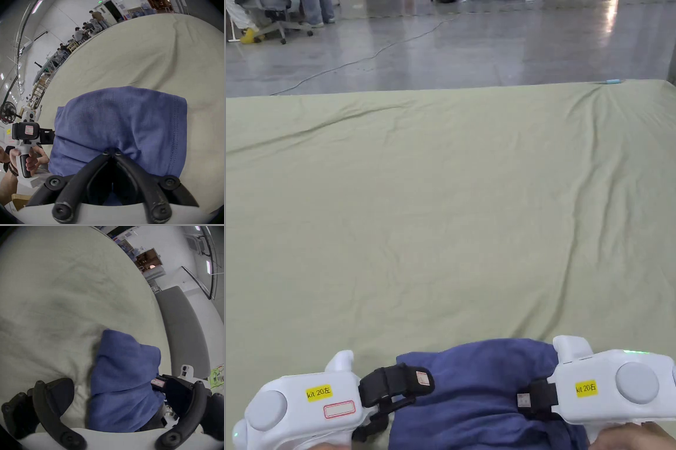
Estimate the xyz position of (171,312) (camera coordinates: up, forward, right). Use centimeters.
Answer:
(37.0, 93.1, 84.0)

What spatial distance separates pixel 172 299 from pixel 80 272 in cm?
138.2

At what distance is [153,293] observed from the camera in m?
1.13

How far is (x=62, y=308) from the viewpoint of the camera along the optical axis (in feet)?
0.32

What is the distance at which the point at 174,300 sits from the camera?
0.94 m

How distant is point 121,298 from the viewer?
0.22 metres

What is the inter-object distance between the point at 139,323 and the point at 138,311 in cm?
5.2

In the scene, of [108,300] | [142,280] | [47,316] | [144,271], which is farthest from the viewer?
[144,271]

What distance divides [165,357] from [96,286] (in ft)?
2.13

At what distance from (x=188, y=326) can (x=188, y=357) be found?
0.38m

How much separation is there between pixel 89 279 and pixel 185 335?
1.09m

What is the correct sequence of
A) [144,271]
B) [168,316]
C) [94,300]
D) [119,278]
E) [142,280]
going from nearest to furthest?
[94,300] → [119,278] → [142,280] → [168,316] → [144,271]

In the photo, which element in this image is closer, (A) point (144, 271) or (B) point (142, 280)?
(B) point (142, 280)

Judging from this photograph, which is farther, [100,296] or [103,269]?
[103,269]

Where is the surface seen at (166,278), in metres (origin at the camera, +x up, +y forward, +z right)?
(5.316, 4.994, 4.596)

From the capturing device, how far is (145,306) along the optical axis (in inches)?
16.34

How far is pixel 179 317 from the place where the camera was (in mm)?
833

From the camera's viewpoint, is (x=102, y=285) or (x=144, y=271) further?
(x=144, y=271)

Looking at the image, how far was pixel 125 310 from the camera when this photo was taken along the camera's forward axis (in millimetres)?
221

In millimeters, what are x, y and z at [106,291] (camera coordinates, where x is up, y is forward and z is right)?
(109, 179, -15)

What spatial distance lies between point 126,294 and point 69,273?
0.20m

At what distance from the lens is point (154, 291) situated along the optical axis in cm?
479.5

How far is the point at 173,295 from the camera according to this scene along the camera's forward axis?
956 millimetres
